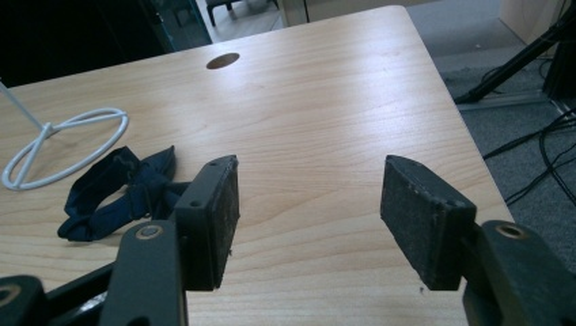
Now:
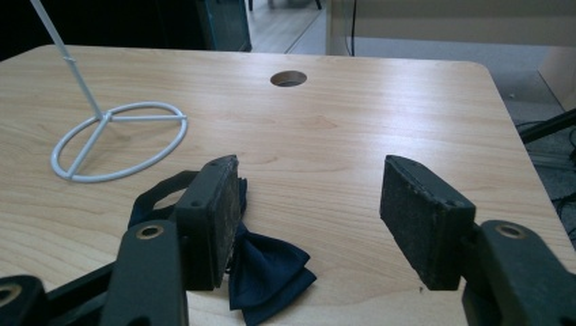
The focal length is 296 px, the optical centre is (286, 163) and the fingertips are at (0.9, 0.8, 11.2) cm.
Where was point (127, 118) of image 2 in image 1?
[67, 125]
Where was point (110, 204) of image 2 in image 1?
[56, 199]
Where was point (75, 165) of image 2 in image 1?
[20, 175]
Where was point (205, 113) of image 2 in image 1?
[145, 107]
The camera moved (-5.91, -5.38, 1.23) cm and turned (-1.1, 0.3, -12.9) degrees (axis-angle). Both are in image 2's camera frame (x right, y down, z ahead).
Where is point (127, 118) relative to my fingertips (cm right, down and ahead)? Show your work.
Match in image 1: (67, 125)
Lens distortion: small
With the camera's turn undone = (67, 125) rotated by (1.1, -0.3, 12.9) degrees = (78, 71)
Parallax in x = 78 - 127 = -49 px
Pixels from centre = 78 - 286 = -208 px
Depth = (focal length * move right - pixels from centre * move ahead) / parallax = (296 * (-5.91) - (-208) * 1.23) / (-49) = (-1749.36 - (-255.84)) / (-49) = -1493.52 / (-49) = 30.5 cm
Right of the camera ≈ -16.6 cm
Down from the camera ≈ -4.6 cm
From the fingertips = (right, down, depth) - fingertips = (-16.6, -4.6, 30.5) - (0.9, 0.8, 11.2) = (-17.5, -5.4, 19.3) cm
Is that point where the fingertips would close? no
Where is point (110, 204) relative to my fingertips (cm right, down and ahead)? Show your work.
Match in image 1: (56, 199)
Lens distortion: small
With the camera's turn undone = (56, 199) rotated by (1.1, -0.3, 12.9) degrees = (52, 141)
Parallax in y = 141 - 204 = -63 px
Pixels from centre = 141 - 163 = -22 px
Depth = (focal length * move down - pixels from centre * move ahead) / parallax = (296 * (-5.38) - (-22) * 1.23) / (-63) = (-1592.48 - (-27.06)) / (-63) = -1565.42 / (-63) = 24.8 cm
Right of the camera ≈ -14.9 cm
Down from the camera ≈ 3.5 cm
From the fingertips = (right, down, depth) - fingertips = (-14.9, 3.5, 24.8) - (0.9, 0.8, 11.2) = (-15.8, 2.7, 13.6) cm
Is that point where the fingertips would close? no
